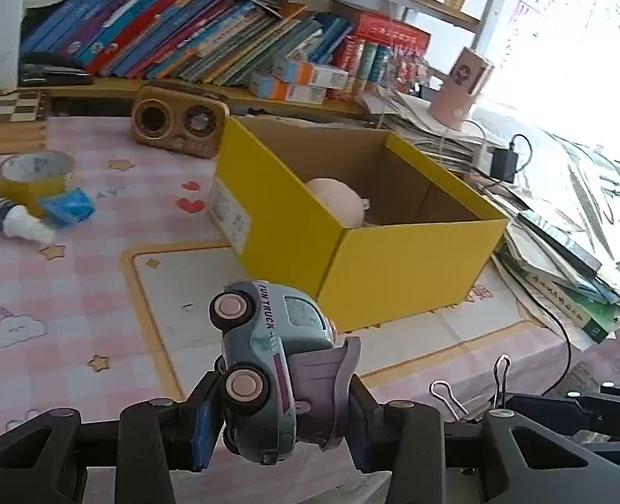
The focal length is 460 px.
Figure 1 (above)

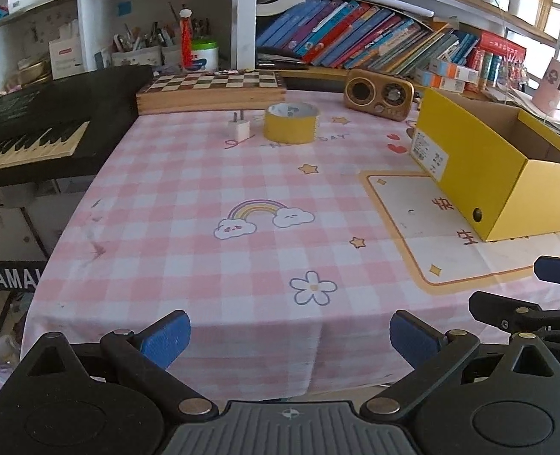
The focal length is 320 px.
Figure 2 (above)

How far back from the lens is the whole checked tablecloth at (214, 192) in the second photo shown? 365 mm
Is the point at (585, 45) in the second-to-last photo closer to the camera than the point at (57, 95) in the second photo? No
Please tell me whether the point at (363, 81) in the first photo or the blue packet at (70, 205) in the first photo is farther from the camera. The point at (363, 81) in the first photo
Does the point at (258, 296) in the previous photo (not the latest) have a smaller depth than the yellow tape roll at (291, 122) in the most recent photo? Yes
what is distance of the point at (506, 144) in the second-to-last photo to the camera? 866 mm
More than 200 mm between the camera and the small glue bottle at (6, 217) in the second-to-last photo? Yes
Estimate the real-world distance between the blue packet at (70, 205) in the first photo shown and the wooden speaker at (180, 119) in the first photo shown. 234 mm
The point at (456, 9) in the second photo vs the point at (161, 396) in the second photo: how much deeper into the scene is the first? 634 mm
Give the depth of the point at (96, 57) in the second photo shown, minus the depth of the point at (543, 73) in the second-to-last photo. -854 mm
